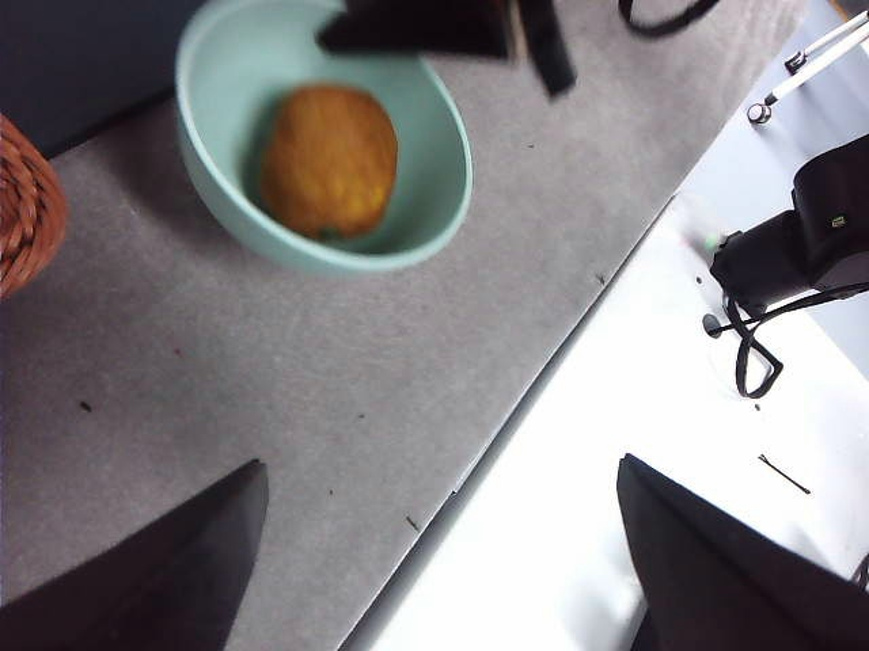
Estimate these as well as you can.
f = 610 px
The gripper needs to line up with the golden fruit at (329, 160); what side-to-side move does that take? 2.1 inches left.
The bowl at (217, 80) is on the left or the right of the end effector? Left.
by how far is the bowl at (217, 80) above or below the gripper axis in the wrist cam image 3.0 inches up.
depth from camera for the bowl at (217, 80) 10.6 inches.
